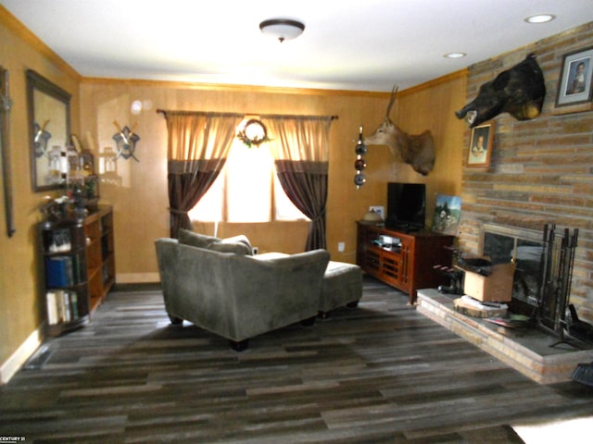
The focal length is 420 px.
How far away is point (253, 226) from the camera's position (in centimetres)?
555

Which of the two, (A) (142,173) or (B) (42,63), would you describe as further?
(A) (142,173)

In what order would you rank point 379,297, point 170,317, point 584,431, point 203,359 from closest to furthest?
point 584,431 < point 203,359 < point 170,317 < point 379,297

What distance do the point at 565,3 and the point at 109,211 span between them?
185 inches

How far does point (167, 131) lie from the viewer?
17.0 feet

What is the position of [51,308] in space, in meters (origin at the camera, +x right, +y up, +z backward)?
(-2.06, -0.73, -3.55)

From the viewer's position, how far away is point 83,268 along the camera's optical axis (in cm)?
373

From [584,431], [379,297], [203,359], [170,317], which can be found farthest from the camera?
[379,297]

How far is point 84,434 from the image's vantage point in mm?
2289

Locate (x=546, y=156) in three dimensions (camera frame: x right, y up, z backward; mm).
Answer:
(2030, 531, -3432)

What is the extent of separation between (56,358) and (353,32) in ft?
11.0

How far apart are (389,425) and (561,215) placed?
215 centimetres

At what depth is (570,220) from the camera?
10.6 feet

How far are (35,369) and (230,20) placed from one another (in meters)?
2.85

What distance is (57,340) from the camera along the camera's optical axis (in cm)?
351

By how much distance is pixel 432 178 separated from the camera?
5.02 metres

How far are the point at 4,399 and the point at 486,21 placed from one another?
4.06 metres

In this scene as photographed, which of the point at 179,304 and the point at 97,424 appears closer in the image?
the point at 97,424

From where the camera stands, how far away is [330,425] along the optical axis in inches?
94.4

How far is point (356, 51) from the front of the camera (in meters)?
3.76

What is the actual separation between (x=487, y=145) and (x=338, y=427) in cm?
294

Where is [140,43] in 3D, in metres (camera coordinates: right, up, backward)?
(-1.32, 1.51, -3.56)

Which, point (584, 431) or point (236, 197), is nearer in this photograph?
point (584, 431)
